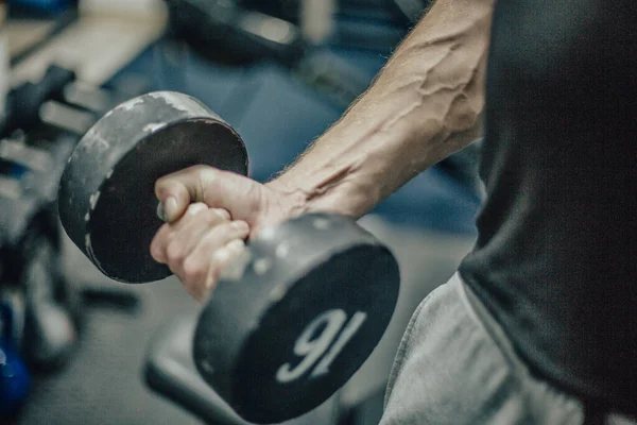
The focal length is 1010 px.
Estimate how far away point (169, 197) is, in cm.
82.0
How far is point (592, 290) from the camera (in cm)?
74.3
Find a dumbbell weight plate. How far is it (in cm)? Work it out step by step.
Position in the image: (133, 174)
Opposite edges: (82, 249), (196, 100)
Size in the image = √((196 - 82)² + (249 - 100)²) = 188 px
True size ≈ 15.5 cm
Depth = focal length × true size / size in the image = 1010 × 15.5 / 188 = 83.3 cm
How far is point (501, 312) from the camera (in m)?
0.792
